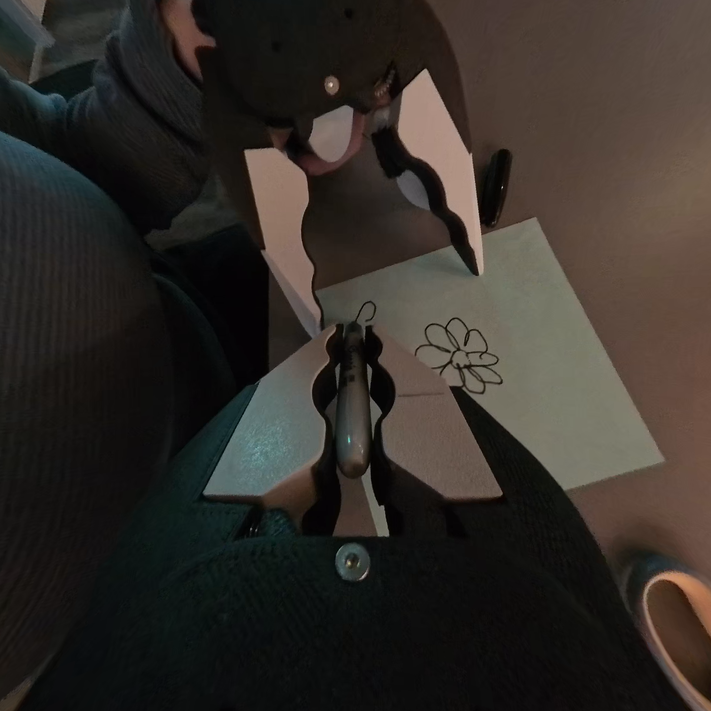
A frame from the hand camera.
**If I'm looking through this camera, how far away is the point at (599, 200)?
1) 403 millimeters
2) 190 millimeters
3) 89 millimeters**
2) 190 millimeters

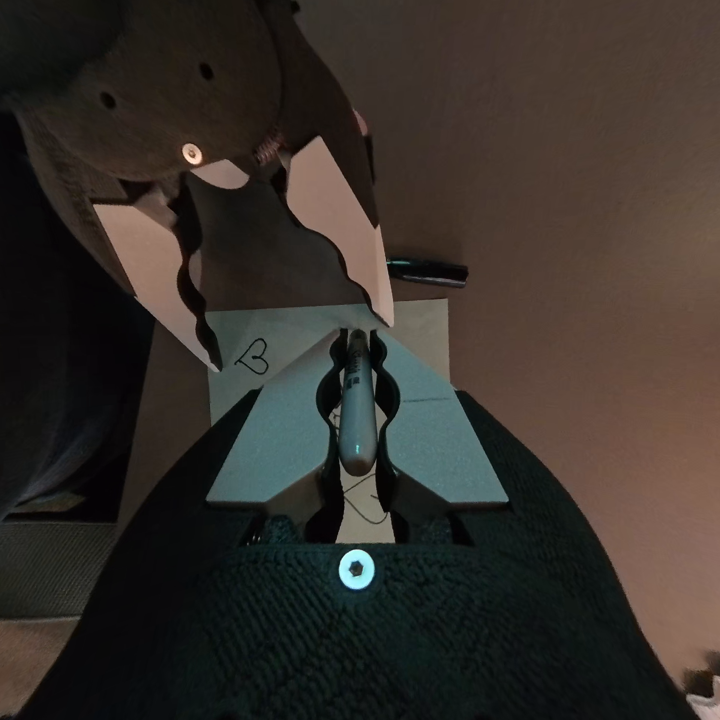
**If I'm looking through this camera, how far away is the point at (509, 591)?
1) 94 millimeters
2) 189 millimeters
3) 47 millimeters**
3) 47 millimeters

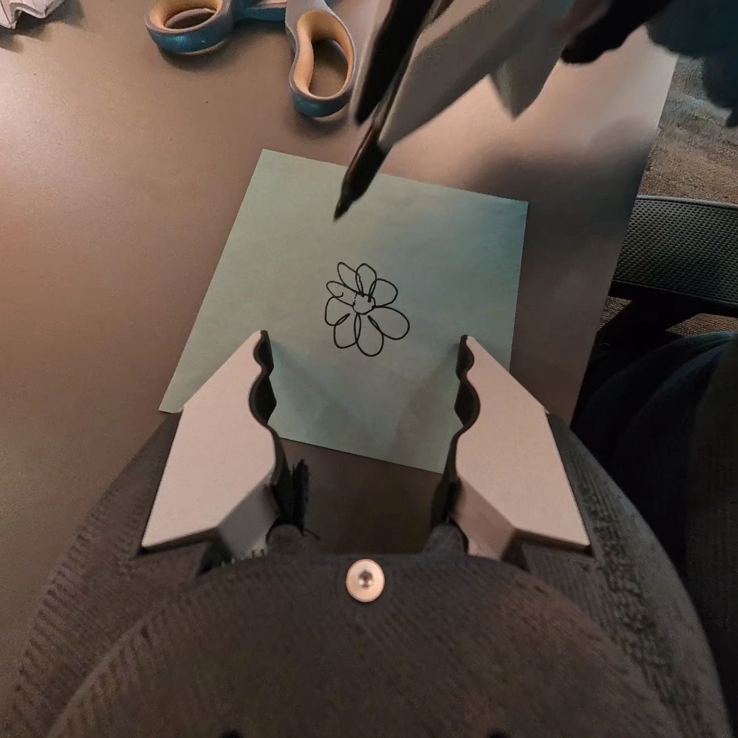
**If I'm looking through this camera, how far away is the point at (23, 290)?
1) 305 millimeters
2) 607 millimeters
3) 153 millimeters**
3) 153 millimeters

